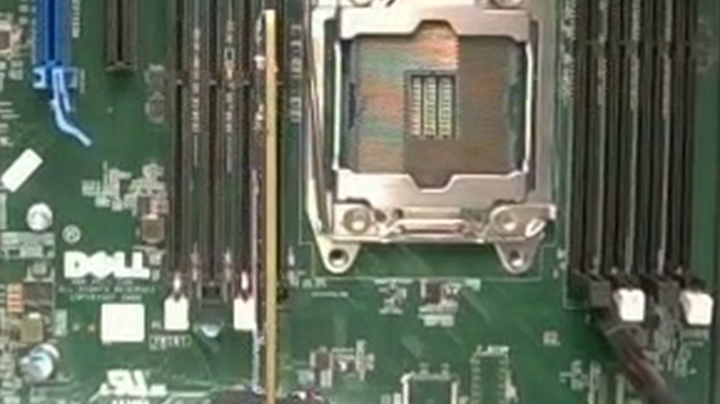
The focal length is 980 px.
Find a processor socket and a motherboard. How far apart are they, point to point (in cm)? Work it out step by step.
Processor socket: at (429, 133), depth ~ 30.3 cm
Motherboard: at (240, 81), depth ~ 30.3 cm
Difference across the image ~ 6.1 cm
Depth difference = 30.3 - 30.3 = 0.0 cm
Distance = sqrt(difference across the image**2 + depth difference**2) = sqrt(6.1**2 + 0.0**2) = 6.1 cm
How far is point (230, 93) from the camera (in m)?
0.30
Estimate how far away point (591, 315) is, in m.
0.30
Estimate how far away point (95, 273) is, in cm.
30.7
